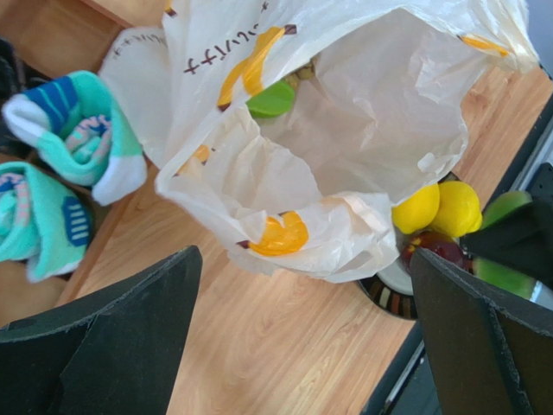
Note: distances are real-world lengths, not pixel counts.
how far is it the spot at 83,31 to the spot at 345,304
Approximately 44.3 cm.
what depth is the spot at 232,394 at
Depth: 43.0 cm.
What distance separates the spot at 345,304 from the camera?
The depth is 48.0 cm.
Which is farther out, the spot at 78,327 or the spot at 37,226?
Probably the spot at 37,226.
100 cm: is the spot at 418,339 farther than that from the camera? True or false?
false
